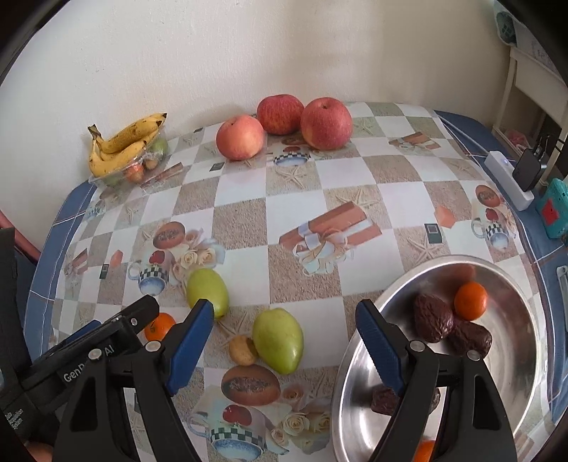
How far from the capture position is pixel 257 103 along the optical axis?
0.38 m

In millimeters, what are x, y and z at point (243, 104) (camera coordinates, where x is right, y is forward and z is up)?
(-80, 374, 284)

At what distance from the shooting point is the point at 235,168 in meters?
0.30

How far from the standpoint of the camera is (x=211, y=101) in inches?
14.09

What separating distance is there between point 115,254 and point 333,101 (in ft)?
1.28

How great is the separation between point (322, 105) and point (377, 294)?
0.25 metres

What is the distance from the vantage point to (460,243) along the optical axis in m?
0.19

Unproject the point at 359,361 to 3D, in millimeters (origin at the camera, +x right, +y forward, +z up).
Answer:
(57, 140, -88)

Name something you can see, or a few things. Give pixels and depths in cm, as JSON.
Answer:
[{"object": "wrinkled brown fruits", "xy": [433, 318], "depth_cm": 13.8}, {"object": "metal bowl", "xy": [359, 355], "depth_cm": 13.7}]

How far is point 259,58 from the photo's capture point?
291mm

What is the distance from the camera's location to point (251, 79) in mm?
328

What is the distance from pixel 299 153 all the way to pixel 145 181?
0.29 metres

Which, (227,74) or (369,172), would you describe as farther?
(227,74)

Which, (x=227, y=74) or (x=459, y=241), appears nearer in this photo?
(x=459, y=241)

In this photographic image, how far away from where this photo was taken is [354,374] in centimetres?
13.4

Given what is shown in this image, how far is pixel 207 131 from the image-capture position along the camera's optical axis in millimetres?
389

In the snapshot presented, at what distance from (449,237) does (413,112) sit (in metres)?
0.28
